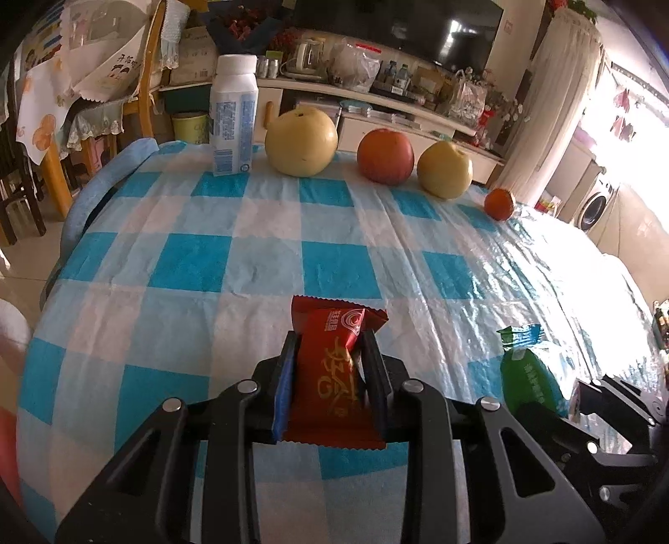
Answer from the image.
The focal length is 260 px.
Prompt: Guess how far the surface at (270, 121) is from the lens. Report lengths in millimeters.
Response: Somewhere near 1039mm.

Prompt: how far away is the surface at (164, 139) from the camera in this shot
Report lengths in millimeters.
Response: Looks like 1071mm.

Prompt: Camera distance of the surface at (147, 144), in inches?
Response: Approximately 10.4in.

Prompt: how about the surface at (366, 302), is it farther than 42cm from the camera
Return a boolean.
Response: False

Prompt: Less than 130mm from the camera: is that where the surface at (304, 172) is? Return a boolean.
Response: False

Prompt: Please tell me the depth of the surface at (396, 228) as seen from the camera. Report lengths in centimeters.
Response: The camera is 24.5cm from the surface at (396, 228).

